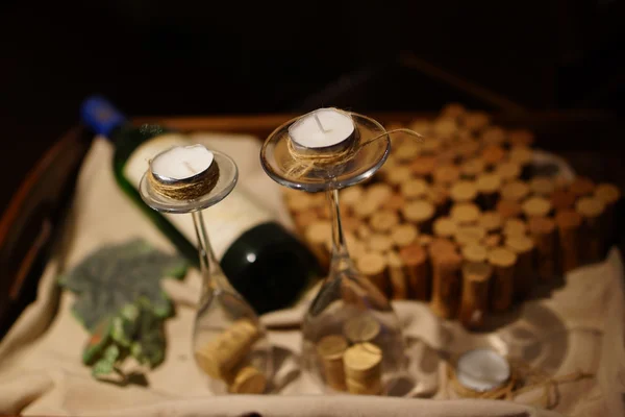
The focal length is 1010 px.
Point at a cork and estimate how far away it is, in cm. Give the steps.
Pixel: (475, 294)
Edge pixels: (471, 328), (484, 255)
Span in the image = √((484 - 471)² + (328 - 255)²) = 74 px
Real span ≈ 5.3 cm
Depth = focal length × real span / span in the image = 1010 × 5.3 / 74 = 72.3 cm
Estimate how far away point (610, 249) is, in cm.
76.0
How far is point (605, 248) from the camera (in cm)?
76.4
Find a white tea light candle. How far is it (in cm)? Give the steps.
Pixel: (183, 172)
Edge pixels: (148, 177), (218, 168)
Span in the image = √((218 - 148)² + (177 - 168)²) = 71 px
Real span ≈ 4.1 cm
Depth = focal length × real span / span in the image = 1010 × 4.1 / 71 = 58.3 cm
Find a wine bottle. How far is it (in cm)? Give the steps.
Pixel: (225, 221)
Edge pixels: (81, 106), (300, 294)
Span in the image = √((300 - 81)² + (294 - 106)²) = 289 px
Real span ≈ 21.5 cm
Depth = focal length × real span / span in the image = 1010 × 21.5 / 289 = 75.1 cm
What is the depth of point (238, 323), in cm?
69.4
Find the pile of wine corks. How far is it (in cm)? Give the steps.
Pixel: (464, 217)
Edge pixels: (292, 214), (614, 220)
Span in the image = √((614 - 292)² + (220 - 214)²) = 322 px
Real span ≈ 24.3 cm
Depth = focal length × real span / span in the image = 1010 × 24.3 / 322 = 76.2 cm
